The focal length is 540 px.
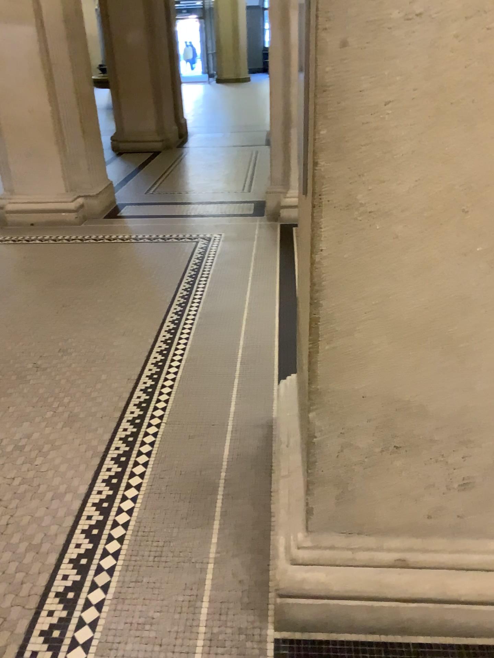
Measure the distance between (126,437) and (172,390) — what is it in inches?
15.4

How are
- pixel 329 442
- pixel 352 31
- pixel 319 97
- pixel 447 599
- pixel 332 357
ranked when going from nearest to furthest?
pixel 352 31
pixel 319 97
pixel 332 357
pixel 329 442
pixel 447 599

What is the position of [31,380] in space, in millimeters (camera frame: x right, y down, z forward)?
(-1107, 302, 2805)

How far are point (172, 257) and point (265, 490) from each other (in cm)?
266

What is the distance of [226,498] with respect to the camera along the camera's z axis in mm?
2029

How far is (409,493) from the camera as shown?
1440mm

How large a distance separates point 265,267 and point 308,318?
2.89m

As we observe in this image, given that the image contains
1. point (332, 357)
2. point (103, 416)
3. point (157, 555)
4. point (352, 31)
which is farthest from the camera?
point (103, 416)

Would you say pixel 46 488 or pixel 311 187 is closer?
pixel 311 187

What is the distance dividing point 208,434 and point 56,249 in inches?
116

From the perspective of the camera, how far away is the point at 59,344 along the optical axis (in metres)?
3.15

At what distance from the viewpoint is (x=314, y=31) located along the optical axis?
101 centimetres

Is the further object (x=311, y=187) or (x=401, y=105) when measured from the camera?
(x=311, y=187)

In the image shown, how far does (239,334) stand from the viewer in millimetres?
3199

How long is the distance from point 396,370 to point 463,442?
275 mm

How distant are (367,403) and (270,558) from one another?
68cm

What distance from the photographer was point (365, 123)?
103 centimetres

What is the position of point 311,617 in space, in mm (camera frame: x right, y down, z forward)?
(186, 841, 1552)

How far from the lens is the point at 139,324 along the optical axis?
3.35 m

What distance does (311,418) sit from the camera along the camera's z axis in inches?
53.3

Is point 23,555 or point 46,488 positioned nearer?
point 23,555

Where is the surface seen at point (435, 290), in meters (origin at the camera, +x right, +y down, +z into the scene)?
(0.41, -0.07, 1.17)

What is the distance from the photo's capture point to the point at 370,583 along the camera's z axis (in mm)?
1493
